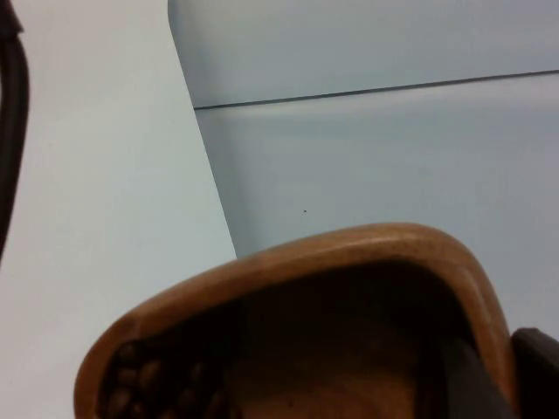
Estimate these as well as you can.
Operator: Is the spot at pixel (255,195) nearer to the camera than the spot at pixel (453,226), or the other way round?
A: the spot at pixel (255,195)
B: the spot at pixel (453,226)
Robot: B
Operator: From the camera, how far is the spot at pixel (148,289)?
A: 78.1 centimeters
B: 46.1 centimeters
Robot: B
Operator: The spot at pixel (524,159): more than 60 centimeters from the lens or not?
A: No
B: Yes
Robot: A
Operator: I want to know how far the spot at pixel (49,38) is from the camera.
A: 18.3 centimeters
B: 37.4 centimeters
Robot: B
